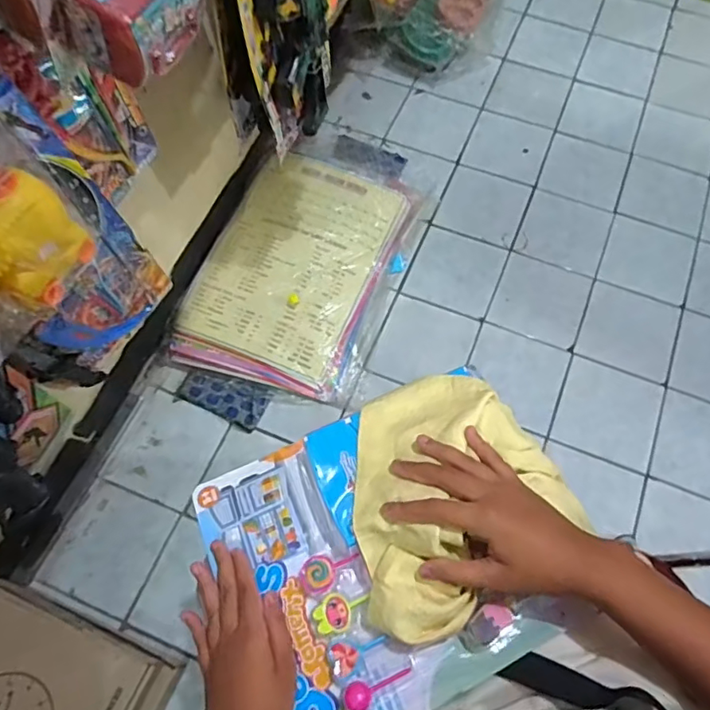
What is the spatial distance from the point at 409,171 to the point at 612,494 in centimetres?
85.2

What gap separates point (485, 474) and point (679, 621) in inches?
6.02

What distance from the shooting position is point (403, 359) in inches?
43.50

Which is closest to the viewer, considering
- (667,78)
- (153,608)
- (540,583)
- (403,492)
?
(540,583)

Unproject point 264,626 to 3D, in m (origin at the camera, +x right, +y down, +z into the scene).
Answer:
(-0.068, 0.207, 0.416)

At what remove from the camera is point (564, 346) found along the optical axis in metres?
1.112

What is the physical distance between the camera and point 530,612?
15.94 inches

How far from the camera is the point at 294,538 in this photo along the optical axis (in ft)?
1.545

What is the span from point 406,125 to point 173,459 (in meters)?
0.969

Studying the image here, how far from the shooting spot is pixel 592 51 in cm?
142.3

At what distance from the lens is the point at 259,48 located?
2.332ft

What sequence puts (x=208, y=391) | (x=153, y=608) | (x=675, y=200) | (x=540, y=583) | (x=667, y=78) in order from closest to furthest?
(x=540, y=583) < (x=153, y=608) < (x=208, y=391) < (x=675, y=200) < (x=667, y=78)

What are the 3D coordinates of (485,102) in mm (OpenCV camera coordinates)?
(342, -656, 1382)

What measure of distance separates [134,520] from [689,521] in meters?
1.048

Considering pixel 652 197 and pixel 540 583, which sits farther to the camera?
pixel 652 197

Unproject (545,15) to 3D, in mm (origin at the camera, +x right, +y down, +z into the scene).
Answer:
(541, -957, 1490)

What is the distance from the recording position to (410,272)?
47.58 inches

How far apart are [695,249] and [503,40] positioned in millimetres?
748

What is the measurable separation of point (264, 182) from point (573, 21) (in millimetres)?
1012

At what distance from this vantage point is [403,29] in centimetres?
134.3

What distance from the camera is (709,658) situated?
0.314m

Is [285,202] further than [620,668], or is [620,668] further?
[285,202]

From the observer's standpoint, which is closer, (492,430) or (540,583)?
(540,583)
